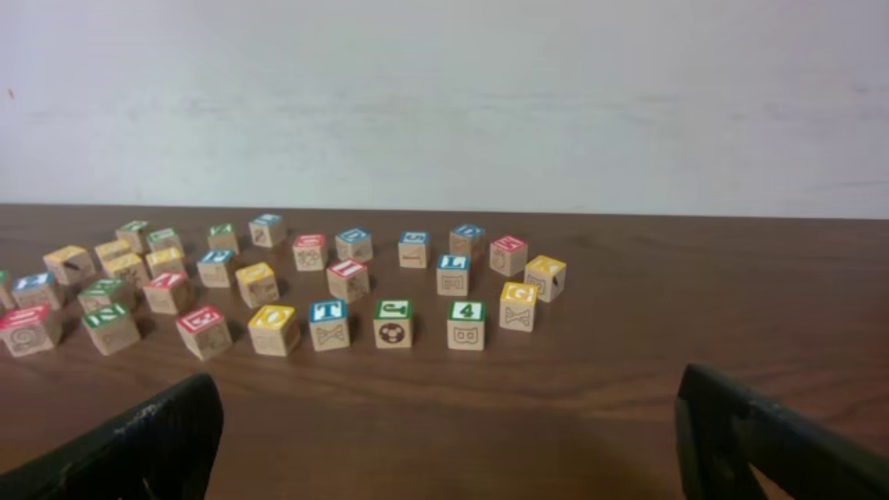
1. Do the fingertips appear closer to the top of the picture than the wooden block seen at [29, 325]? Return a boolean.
False
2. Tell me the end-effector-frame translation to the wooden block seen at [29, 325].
Left by 34.9 cm, then down by 14.6 cm, then forward by 24.2 cm
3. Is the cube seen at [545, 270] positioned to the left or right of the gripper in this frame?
Right
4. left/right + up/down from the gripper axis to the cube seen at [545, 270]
Right by 9.8 cm, then down by 12.7 cm
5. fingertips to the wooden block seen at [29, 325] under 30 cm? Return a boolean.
False
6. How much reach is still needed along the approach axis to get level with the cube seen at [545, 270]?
Approx. 31.3 cm
